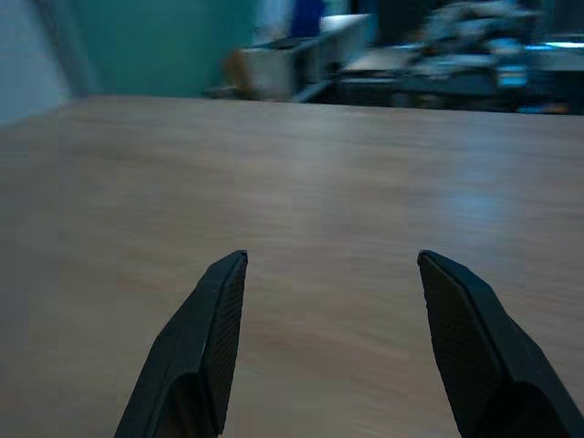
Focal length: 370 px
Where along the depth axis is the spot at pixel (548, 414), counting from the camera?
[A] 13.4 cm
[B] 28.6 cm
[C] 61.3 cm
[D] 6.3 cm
[D] 6.3 cm
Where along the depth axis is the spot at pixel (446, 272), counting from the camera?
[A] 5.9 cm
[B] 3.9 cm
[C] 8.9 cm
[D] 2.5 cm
[C] 8.9 cm
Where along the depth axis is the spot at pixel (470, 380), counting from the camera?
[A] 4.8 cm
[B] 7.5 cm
[B] 7.5 cm
